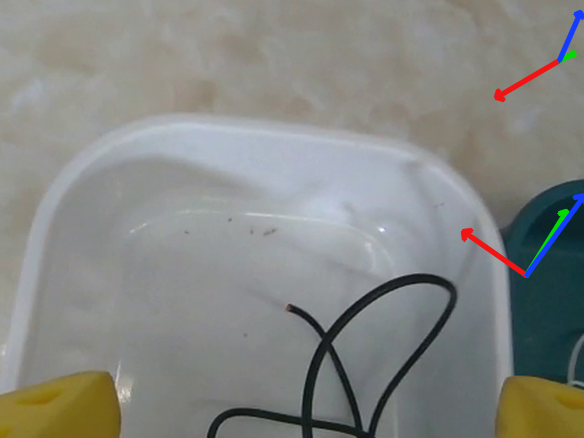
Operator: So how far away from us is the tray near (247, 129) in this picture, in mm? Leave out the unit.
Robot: 184
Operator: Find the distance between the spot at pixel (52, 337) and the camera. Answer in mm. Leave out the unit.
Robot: 176
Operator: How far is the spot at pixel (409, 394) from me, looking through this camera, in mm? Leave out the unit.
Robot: 232
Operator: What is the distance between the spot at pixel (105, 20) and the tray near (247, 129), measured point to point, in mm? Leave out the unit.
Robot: 122
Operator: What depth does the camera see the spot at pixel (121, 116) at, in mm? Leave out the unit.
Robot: 245
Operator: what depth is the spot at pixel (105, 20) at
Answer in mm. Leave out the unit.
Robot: 255
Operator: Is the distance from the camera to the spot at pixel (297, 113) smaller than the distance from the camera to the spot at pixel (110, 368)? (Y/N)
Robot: N
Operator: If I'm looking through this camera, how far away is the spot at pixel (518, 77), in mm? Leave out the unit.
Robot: 297
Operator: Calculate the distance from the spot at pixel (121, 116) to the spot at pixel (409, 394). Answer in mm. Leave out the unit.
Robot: 183
